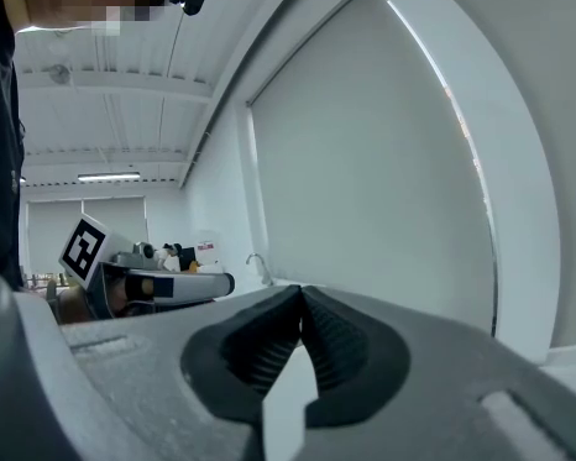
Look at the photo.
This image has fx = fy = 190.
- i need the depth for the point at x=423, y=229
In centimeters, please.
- I'd estimate 76.0 cm.
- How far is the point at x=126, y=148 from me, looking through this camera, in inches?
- Roughly 102.2 in from the viewpoint.
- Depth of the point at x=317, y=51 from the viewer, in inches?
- The point at x=317, y=51 sits about 38.7 in away.
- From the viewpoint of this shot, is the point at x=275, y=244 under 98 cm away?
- No
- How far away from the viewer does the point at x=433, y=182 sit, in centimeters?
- That's 68.4 cm.
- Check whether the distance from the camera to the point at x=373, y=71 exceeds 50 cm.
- Yes
